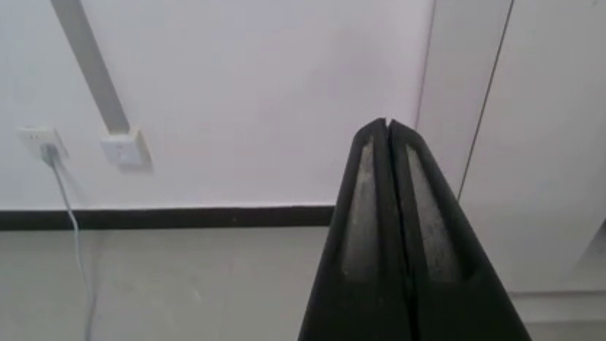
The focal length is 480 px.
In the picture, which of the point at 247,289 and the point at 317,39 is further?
the point at 247,289

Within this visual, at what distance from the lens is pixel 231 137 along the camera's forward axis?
0.848 meters

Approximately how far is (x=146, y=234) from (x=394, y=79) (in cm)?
61.4

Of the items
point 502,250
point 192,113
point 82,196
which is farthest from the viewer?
point 82,196

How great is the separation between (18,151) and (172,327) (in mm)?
418

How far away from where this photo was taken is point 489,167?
0.527 metres

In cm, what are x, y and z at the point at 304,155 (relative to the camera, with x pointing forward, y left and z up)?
(87.7, -0.4, 2.7)

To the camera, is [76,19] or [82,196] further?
[82,196]

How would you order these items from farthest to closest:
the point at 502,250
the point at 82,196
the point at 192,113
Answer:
the point at 82,196 → the point at 192,113 → the point at 502,250

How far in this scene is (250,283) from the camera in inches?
37.05

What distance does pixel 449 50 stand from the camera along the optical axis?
0.567m

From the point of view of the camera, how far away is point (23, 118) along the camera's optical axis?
83.5 cm

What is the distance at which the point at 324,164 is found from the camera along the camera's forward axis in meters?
0.892

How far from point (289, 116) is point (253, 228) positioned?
0.310 metres

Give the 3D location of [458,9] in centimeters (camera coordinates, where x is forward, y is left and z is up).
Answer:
(52.1, -17.7, 18.4)

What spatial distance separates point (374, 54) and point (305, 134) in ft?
0.646

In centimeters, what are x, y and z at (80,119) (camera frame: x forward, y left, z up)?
(83.1, 37.0, 8.6)

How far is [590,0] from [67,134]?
0.811 meters

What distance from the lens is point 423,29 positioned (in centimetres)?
68.0

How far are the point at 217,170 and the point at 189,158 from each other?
54 millimetres

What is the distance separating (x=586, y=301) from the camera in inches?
32.96

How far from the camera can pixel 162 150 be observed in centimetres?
87.4

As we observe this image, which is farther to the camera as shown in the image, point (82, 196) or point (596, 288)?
point (82, 196)
